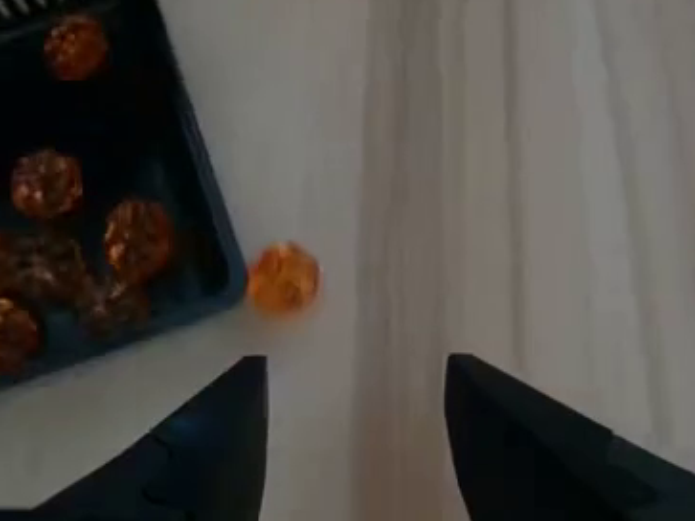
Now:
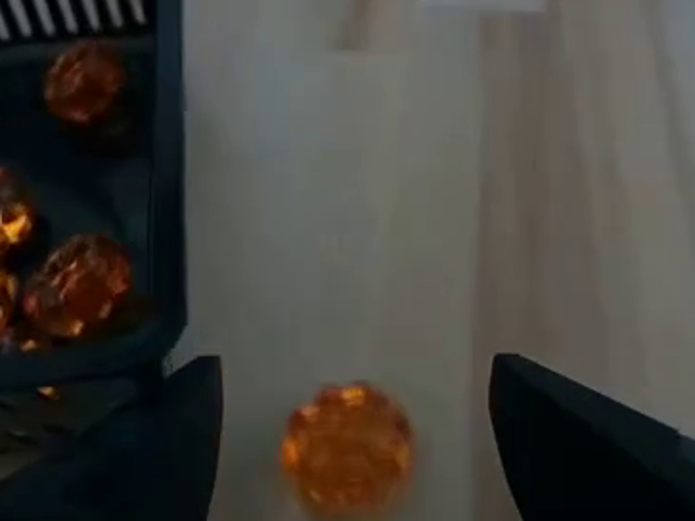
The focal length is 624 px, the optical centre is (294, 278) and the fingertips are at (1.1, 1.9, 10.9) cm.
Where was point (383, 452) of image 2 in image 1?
[302, 284]
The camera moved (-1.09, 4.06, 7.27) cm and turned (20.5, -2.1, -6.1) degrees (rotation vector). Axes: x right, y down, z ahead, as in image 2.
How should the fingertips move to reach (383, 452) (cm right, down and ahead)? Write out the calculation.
In image 1: (302, 284)
Lens distortion: small
With the camera's turn undone = (302, 284) rotated by (-20.5, 2.1, 6.1) degrees = (313, 520)
Shift in x = 313 - 383 = -70 px
Pixels from centre = 313 - 294 = 19 px
Depth = (focal length * move right - pixels from centre * move ahead) / shift = (624 * (-1.09) - 19 * 7.27) / (-70) = (-680.16 - 138.13) / (-70) = -818.29 / (-70) = 11.7 cm
Right of the camera = (x - centre x) * depth / focal length = (383 - 294) * 11.7 / 624 = 1.7 cm
Down from the camera = (y - centre y) * depth / focal length = (452 - 278) * 11.7 / 624 = 3.3 cm
Offset = (right, down, depth) - fingertips = (1.7, 3.3, 11.7) - (1.1, 1.9, 10.9) = (0.6, 1.4, 0.8) cm
Would the fingertips close on that exact spot? maybe
